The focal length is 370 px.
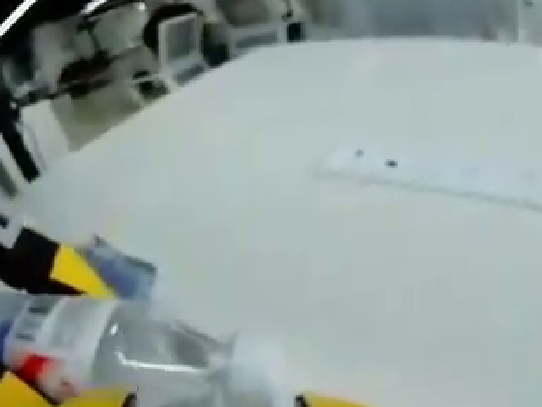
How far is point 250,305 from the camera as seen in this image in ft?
0.640

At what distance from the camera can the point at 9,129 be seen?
54.4cm

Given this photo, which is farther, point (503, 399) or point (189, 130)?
point (189, 130)

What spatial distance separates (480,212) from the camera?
0.705 ft

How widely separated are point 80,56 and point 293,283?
5.219 m

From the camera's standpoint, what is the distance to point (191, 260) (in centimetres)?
24.0

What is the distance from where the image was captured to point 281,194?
0.284 metres

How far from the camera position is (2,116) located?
52.1 centimetres

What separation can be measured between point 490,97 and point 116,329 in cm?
43.5

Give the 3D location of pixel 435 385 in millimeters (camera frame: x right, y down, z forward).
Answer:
(74, 74, 132)

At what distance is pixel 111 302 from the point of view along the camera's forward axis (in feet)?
0.463

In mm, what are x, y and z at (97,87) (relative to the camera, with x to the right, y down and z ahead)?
(-2298, -1646, 4449)

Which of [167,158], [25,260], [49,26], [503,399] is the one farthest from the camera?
[49,26]

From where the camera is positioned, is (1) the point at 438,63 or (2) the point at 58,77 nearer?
(1) the point at 438,63

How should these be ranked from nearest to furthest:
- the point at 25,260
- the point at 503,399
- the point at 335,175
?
1. the point at 503,399
2. the point at 25,260
3. the point at 335,175

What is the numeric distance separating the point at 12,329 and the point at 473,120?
40.2 cm

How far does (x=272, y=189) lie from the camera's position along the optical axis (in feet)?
0.957

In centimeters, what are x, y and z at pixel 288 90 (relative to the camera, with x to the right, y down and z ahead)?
(2.8, -16.3, 51.5)

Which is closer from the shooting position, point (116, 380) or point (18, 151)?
point (116, 380)

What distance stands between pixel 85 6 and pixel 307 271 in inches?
210.96

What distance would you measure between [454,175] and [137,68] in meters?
4.731

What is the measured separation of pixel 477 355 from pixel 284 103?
0.396 metres

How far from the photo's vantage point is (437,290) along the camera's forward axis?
0.574ft
